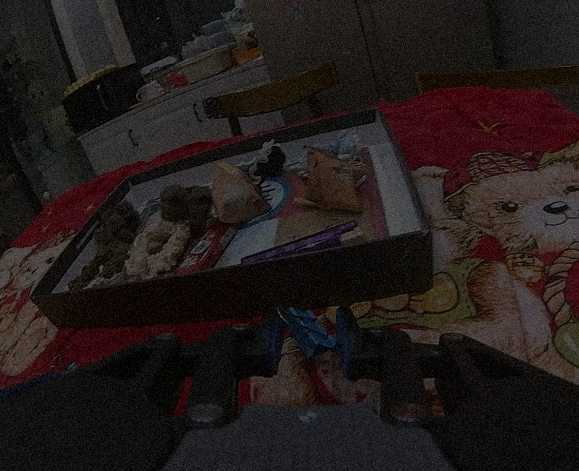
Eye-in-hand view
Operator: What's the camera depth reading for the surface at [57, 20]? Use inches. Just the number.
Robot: 67.5
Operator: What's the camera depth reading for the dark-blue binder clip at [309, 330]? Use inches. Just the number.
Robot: 5.1
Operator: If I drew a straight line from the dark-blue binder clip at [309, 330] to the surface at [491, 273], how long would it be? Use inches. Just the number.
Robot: 4.6
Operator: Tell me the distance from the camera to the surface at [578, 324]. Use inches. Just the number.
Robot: 4.9
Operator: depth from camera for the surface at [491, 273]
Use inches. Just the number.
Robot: 6.9
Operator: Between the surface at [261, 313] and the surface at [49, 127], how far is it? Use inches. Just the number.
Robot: 92.7
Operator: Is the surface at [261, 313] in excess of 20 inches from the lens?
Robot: no
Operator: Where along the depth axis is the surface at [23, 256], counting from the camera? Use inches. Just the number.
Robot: 18.3
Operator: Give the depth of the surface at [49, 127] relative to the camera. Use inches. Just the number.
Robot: 70.8
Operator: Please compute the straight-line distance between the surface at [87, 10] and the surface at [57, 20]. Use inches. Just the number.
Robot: 10.1
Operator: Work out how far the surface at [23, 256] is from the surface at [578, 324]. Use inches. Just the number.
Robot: 27.1
